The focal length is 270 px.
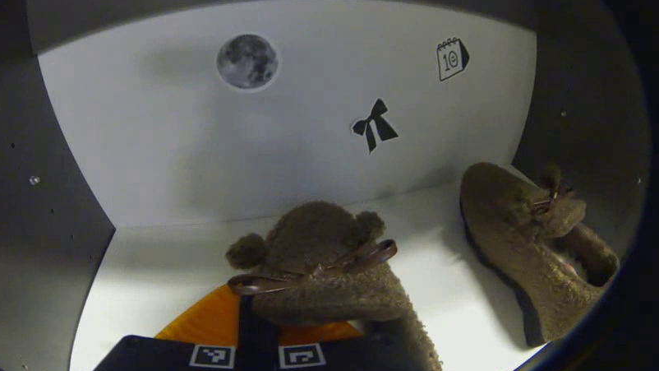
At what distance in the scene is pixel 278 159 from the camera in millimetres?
200

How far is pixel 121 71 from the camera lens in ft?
0.375

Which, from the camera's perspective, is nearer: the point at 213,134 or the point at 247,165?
the point at 213,134

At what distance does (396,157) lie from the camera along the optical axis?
23.8 centimetres

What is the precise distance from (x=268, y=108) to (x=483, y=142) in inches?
9.81

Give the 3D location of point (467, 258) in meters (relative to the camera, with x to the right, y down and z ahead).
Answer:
(0.129, 0.076, 0.207)

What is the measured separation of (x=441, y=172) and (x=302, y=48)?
0.208 metres

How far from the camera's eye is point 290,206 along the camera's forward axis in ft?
0.785

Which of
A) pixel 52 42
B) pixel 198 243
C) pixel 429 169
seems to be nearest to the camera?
pixel 52 42

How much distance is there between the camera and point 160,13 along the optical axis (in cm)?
10.0

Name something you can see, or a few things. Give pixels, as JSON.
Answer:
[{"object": "fuzzy brown slipper", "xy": [320, 265]}]

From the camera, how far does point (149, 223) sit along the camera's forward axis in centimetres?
20.7

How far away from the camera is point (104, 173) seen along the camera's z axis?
157 millimetres

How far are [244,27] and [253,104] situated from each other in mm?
60

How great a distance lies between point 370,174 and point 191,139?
0.158m

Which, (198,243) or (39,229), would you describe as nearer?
(39,229)

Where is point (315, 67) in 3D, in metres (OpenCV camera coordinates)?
(-0.005, -0.088, 0.160)

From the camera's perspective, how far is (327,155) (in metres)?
0.213
